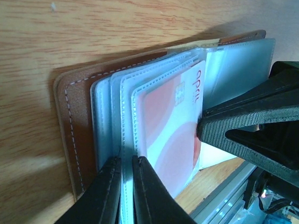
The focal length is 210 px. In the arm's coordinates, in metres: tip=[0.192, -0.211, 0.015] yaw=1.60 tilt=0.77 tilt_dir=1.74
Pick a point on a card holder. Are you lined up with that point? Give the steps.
Card holder: at (71, 127)
Going straight down, the gripper lands at: (126, 168)
Offset right in the picture ≈ -0.022 m
Offset up in the picture ≈ 0.026 m
Picture right, in the arm's axes = (cos(yaw), sin(yaw)) = (cos(1.60), sin(1.60)) = (-0.029, 1.000)
Picture up, in the arm's axes = (-sin(yaw), cos(yaw)) = (-1.000, -0.029)
Move = offset right × picture right + offset up × picture up = -0.022 × (-0.029, 1.000) + 0.026 × (-1.000, -0.029) = (-0.025, -0.023) m
Target = tip + move = (0.192, -0.211) + (-0.025, -0.023) = (0.167, -0.234) m
Length of the move = √((-0.025)² + (-0.023)²) = 0.034 m
Lined up (within 0.02 m)? 0.034 ≥ 0.02, so no
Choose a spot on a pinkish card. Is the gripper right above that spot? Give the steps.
Pinkish card: at (170, 127)
Going straight down, the gripper lands at: (126, 168)
Offset right in the picture ≈ 0.026 m
Offset up in the picture ≈ 0.012 m
Picture right, in the arm's axes = (cos(yaw), sin(yaw)) = (cos(1.60), sin(1.60)) = (-0.029, 1.000)
Picture up, in the arm's axes = (-sin(yaw), cos(yaw)) = (-1.000, -0.029)
Move = offset right × picture right + offset up × picture up = 0.026 × (-0.029, 1.000) + 0.012 × (-1.000, -0.029) = (-0.013, 0.026) m
Target = tip + move = (0.192, -0.211) + (-0.013, 0.026) = (0.179, -0.185) m
Length of the move = √((-0.013)² + 0.026²) = 0.029 m
Lined up (within 0.02 m)? 0.029 ≥ 0.02, so no
